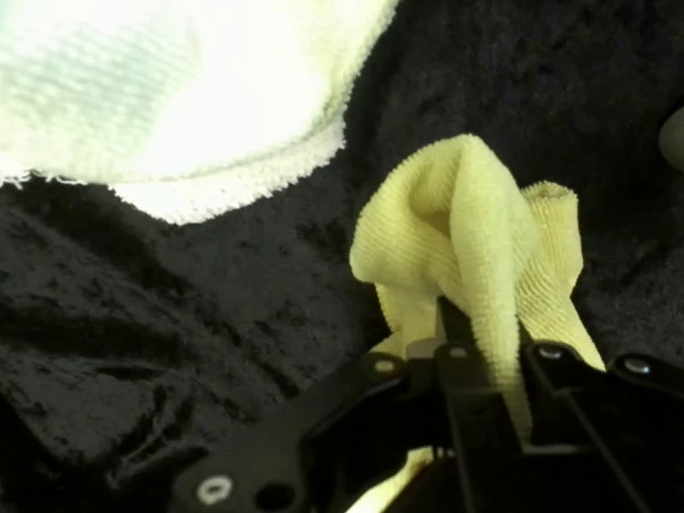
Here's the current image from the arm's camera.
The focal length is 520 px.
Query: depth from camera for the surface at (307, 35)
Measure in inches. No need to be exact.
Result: roughly 5 in
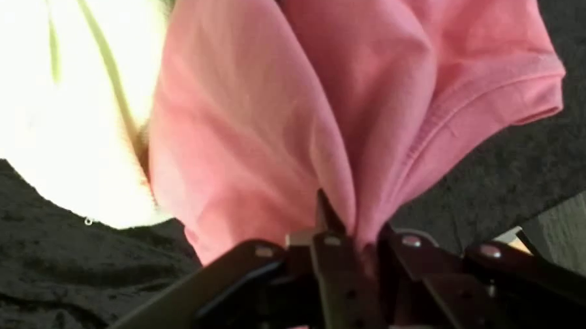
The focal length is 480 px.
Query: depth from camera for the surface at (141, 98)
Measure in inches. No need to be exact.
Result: roughly 9 in
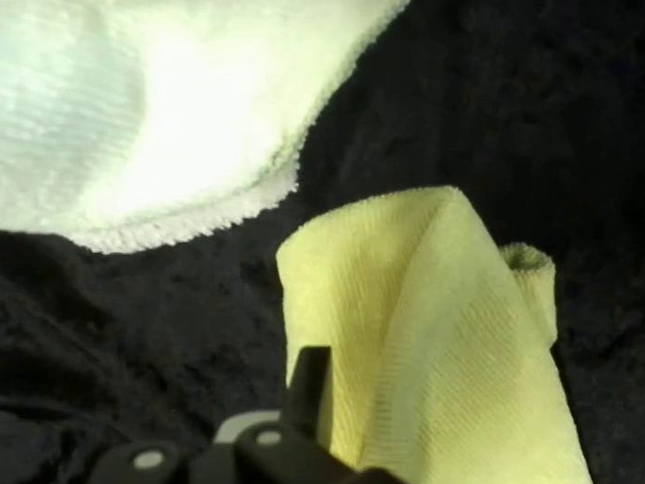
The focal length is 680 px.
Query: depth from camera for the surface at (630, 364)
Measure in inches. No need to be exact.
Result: roughly 9 in
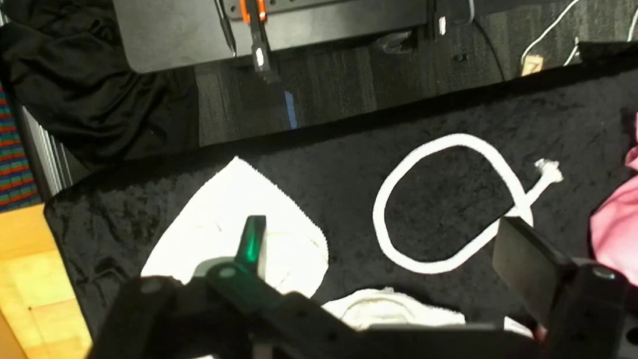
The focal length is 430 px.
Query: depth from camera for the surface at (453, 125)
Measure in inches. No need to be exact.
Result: roughly 21 in
